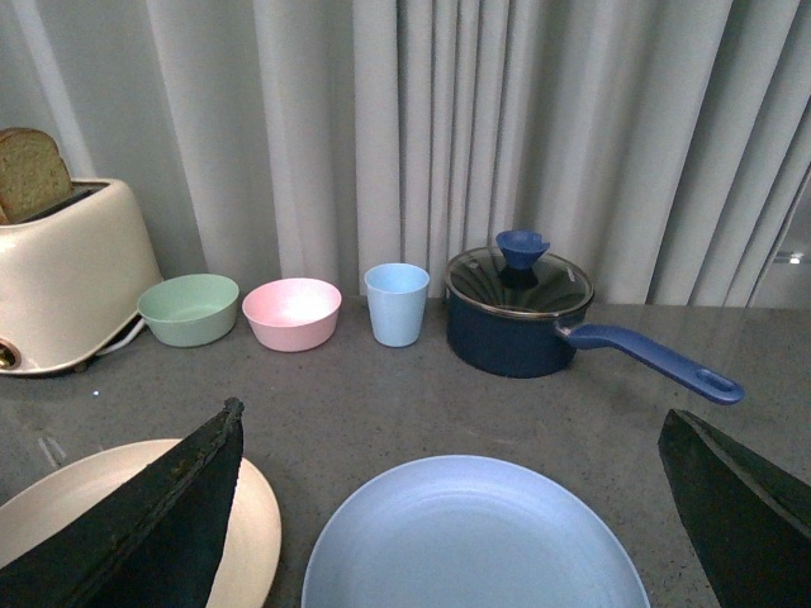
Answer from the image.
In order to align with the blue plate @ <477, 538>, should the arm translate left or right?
Right.

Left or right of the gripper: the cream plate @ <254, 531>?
Left.

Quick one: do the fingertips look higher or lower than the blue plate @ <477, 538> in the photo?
Higher.

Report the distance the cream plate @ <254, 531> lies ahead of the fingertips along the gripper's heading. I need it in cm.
15.7cm.

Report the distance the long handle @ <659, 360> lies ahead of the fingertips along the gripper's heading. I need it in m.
0.287m.

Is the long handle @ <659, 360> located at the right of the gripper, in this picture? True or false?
True.

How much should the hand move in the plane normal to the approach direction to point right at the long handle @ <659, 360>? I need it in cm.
Right 21.5cm, down 19.1cm.

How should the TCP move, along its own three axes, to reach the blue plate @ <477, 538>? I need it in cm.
Right 4.6cm, down 27.2cm, forward 16.7cm.

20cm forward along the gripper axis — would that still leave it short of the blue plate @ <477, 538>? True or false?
False.

